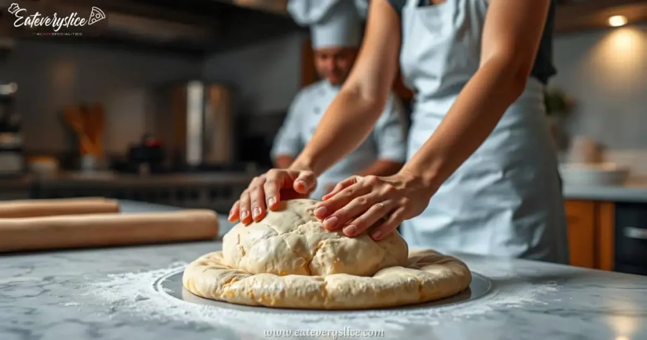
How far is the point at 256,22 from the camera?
171 inches

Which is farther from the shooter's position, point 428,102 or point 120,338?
point 428,102

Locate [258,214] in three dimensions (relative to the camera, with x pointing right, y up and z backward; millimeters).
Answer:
(-92, -63, -856)

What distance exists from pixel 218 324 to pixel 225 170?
3764 mm

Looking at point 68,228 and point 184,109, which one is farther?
point 184,109

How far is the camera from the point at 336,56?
2709 mm

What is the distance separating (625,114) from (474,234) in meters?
1.98

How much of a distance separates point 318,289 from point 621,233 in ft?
6.20

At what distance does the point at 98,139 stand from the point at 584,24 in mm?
3147

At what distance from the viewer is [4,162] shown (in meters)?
3.31

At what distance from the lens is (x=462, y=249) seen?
4.11ft

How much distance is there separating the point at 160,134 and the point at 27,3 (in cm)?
221

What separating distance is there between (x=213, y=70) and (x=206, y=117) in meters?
0.77

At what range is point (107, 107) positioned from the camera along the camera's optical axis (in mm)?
4410

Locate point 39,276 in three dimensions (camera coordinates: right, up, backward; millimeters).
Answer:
(-398, -149, -852)

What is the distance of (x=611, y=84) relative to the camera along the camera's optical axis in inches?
113

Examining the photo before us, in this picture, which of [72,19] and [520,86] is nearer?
[520,86]

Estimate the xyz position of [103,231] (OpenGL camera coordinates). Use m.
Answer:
(-0.41, -0.11, -1.13)

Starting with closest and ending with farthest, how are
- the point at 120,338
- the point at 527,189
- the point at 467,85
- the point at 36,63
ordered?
the point at 120,338 < the point at 467,85 < the point at 527,189 < the point at 36,63

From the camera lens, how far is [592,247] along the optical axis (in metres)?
2.32

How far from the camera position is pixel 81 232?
111 centimetres

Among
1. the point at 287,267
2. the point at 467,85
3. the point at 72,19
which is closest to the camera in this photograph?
the point at 287,267

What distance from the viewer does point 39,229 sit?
107 centimetres
